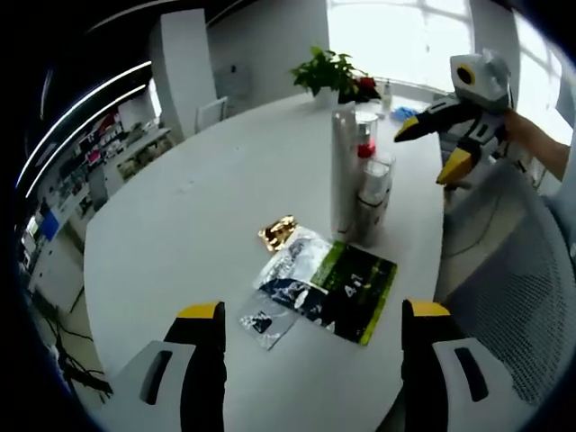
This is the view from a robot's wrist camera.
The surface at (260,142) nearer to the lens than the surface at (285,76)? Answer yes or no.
yes

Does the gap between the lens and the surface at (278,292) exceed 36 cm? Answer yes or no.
no

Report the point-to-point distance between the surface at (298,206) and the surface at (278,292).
roughly 16.2 cm

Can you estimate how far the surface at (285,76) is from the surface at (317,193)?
roughly 252.8 cm

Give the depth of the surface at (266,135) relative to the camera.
roughly 63.5 cm

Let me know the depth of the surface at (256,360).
roughly 16.5 cm

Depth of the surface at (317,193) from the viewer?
roughly 36.0 cm

